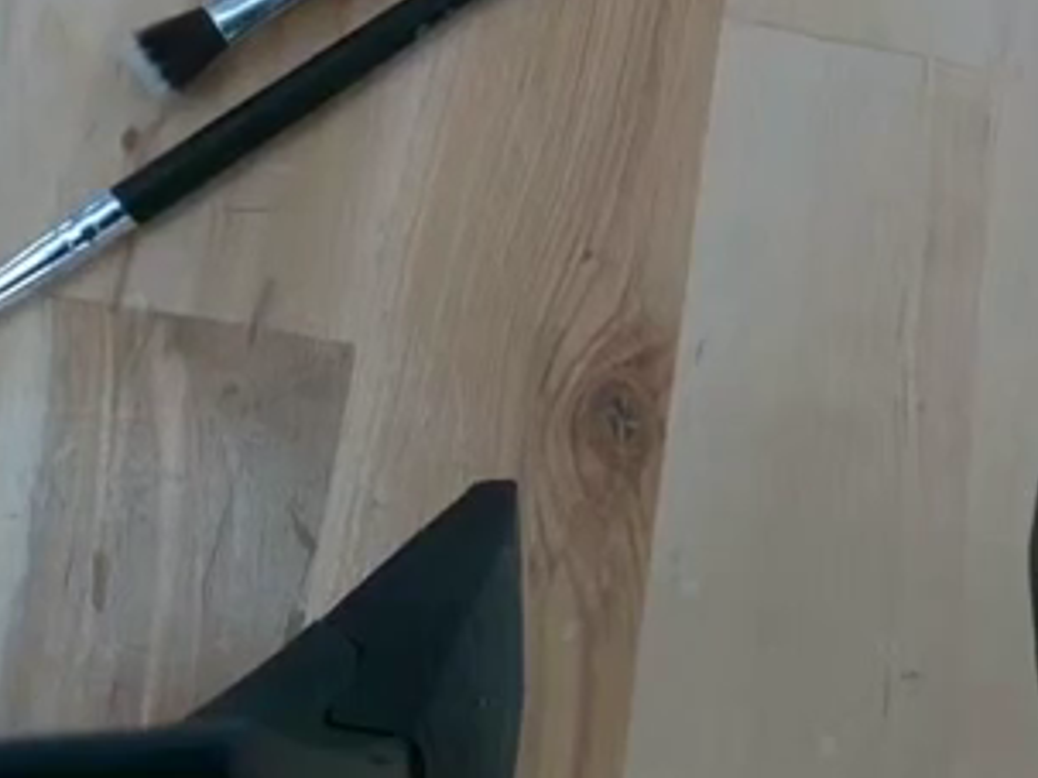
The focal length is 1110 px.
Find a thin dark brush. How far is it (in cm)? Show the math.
Location: (179, 46)
Endpoints: (141, 73), (215, 24)
Apparent size = sqrt((215 - 141)^2 + (73 - 24)^2) = 89 px
Actual size: about 1.2 cm
Depth = focal length * actual size / apparent size = 1110 * 1.2 / 89 = 15.0 cm
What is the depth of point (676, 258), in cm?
16.0
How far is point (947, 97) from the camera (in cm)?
17.2
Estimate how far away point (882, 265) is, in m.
0.164
